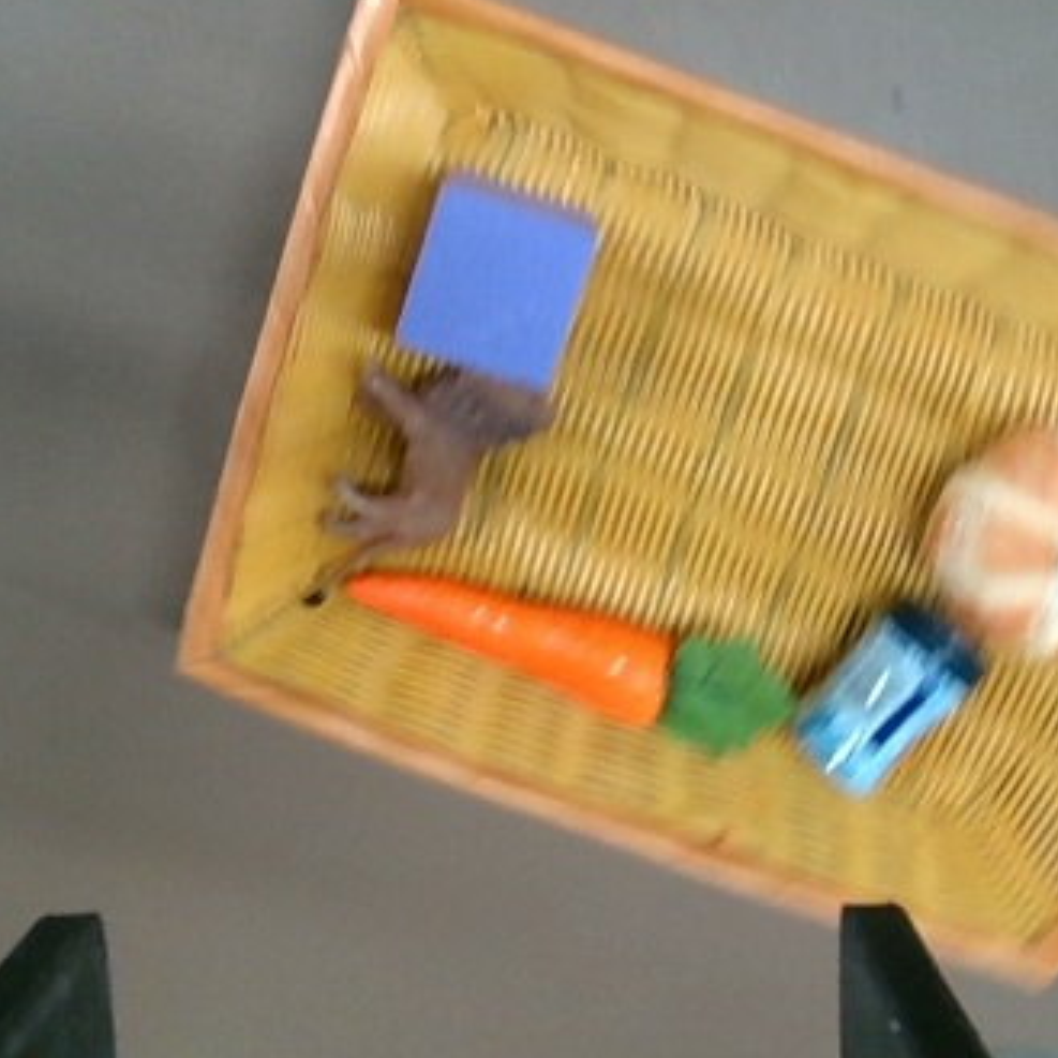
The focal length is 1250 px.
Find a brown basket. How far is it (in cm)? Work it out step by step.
Position in the image: (821, 316)
Endpoints: (607, 839), (873, 152)
Apparent span = √((873 - 607)² + (839 - 152)²) = 737 px
Real span ≈ 28.6 cm
Depth = focal length · real span / apparent span = 1250 · 28.6 / 737 = 48.5 cm
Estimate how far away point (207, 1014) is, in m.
0.60
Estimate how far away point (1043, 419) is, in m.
0.52
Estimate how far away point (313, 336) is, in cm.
46.9
